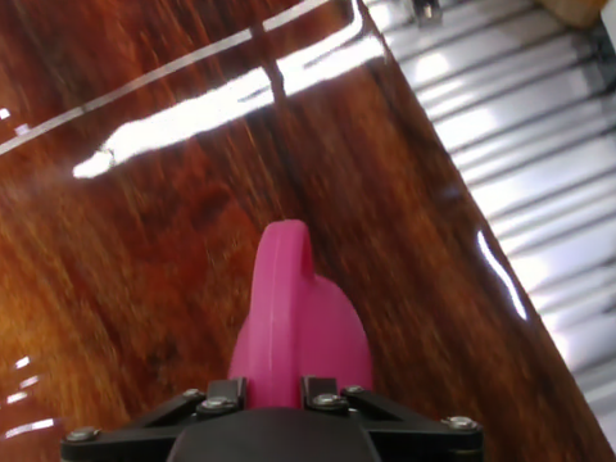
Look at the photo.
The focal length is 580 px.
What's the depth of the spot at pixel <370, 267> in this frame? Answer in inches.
It's 22.4 in away.
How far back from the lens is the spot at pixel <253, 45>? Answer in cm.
Estimated at 64.5 cm.
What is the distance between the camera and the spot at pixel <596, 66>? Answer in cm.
Looks like 61.0 cm.
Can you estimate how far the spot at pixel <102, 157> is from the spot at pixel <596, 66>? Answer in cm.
It comes to 52.7 cm.
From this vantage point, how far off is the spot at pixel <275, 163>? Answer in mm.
Looks like 605 mm.
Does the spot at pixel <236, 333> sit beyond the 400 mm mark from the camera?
yes
